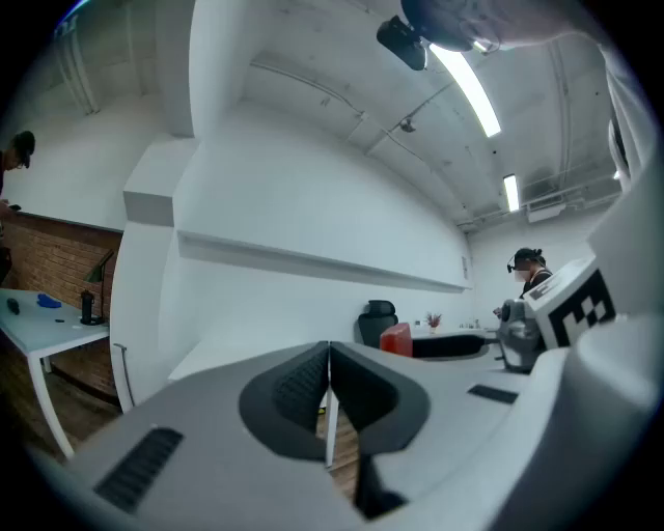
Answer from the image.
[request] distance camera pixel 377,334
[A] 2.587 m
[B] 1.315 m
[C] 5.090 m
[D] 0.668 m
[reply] [B]
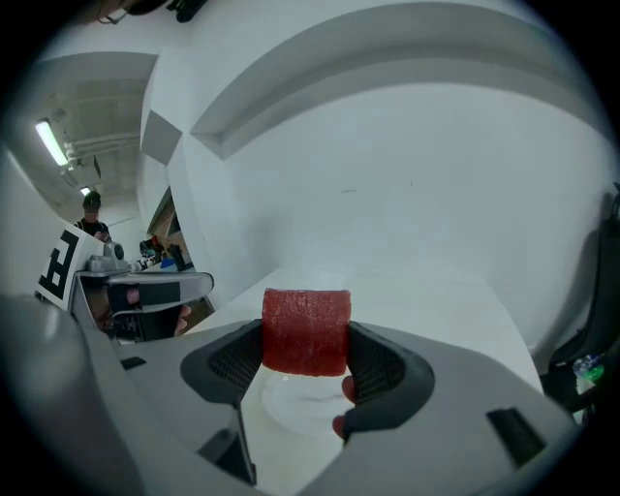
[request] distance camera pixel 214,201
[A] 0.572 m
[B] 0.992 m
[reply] [A]
